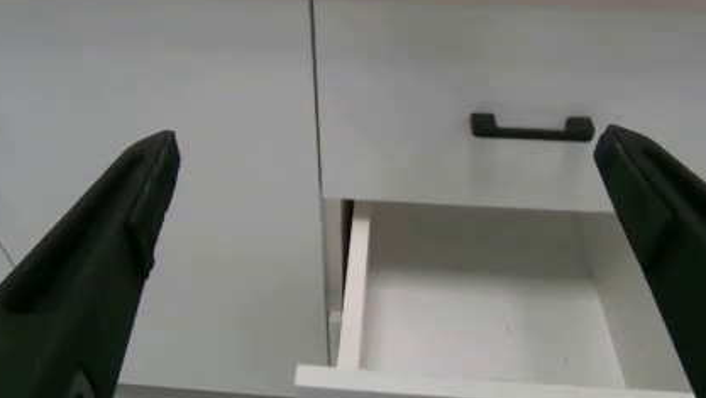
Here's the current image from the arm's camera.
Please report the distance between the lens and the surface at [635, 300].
Roughly 588 mm from the viewpoint.

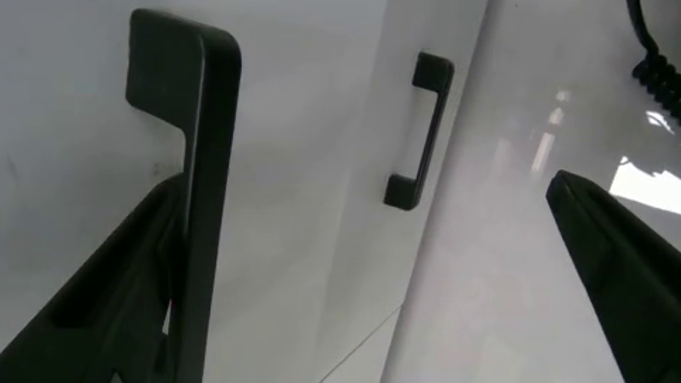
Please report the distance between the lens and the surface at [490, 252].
Roughly 455 mm from the viewpoint.

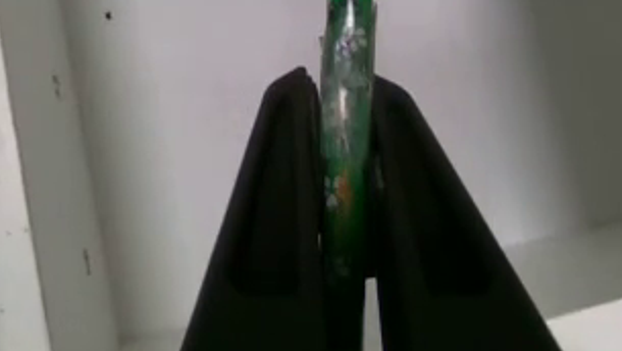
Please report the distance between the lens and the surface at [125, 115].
Roughly 289 mm from the viewpoint.

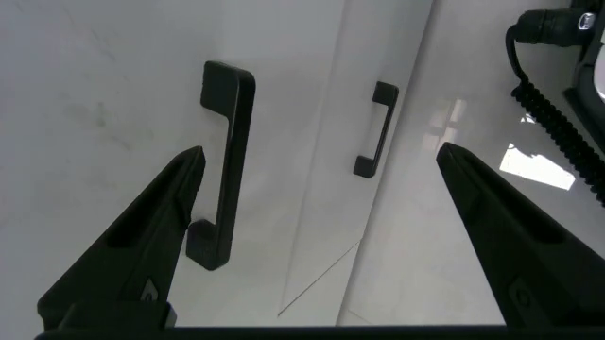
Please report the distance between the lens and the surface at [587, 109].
Roughly 241 mm from the viewpoint.

